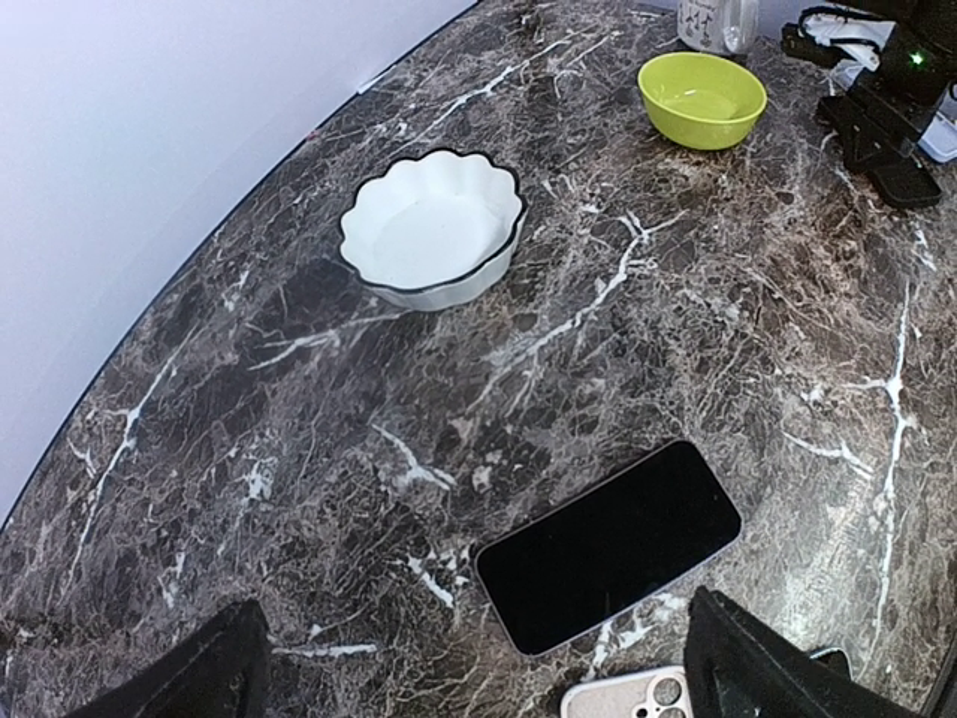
To centre the marble in the frame, would a left or right pan of the camera help? Answer: Left
If the marble and the phone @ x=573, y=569 traded places, would the phone then be on the left or right of the marble in the photo? Answer: Left
After mirroring the image left-to-right, which would appear higher, the phone or the marble? Answer: The marble
If a horizontal line sweeps down the photo from its top edge, which would it touch first, the marble or the phone? Answer: The marble
After giving the photo a quarter turn to the left, is the gripper below or above the phone? Answer: Below
